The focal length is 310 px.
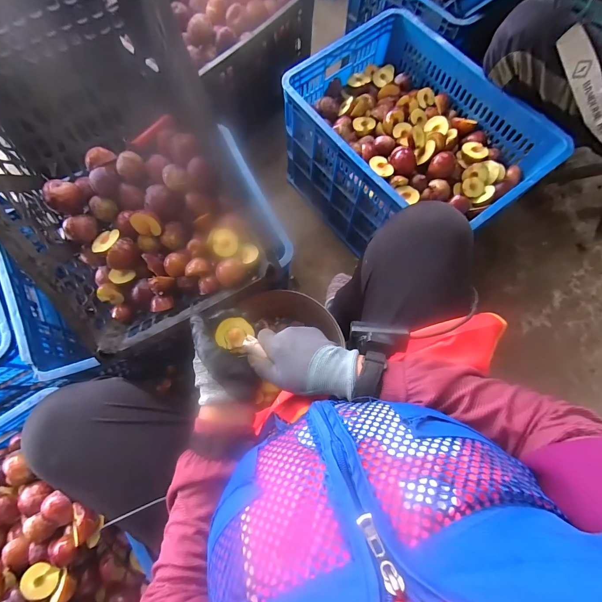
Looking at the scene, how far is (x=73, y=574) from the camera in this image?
1.492ft

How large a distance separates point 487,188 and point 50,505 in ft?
3.47

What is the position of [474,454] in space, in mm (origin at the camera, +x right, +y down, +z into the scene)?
(127, 115, 235)

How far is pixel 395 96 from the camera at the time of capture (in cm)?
83.9

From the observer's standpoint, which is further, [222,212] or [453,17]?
[453,17]

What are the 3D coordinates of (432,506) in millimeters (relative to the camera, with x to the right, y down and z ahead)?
(79, 127, 191)

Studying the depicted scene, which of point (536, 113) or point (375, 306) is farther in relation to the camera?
point (536, 113)

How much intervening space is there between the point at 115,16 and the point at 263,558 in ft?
2.64

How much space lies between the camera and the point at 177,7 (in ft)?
2.85

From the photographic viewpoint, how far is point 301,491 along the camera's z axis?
0.23 m

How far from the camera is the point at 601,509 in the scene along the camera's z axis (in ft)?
0.68

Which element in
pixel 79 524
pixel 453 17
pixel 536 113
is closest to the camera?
pixel 79 524

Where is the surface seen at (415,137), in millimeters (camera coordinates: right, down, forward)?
(265, -383, 786)

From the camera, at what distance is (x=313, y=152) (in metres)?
0.79

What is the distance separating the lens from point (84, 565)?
18.70 inches

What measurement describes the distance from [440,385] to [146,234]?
1.766 feet

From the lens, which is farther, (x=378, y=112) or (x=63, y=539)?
(x=378, y=112)

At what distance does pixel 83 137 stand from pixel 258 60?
0.54 m

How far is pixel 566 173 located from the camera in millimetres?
960

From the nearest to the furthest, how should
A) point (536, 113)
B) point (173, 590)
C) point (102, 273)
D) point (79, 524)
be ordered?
1. point (173, 590)
2. point (79, 524)
3. point (102, 273)
4. point (536, 113)

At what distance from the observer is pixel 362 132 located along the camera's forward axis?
2.694ft

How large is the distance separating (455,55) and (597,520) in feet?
2.94

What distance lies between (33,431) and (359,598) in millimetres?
418
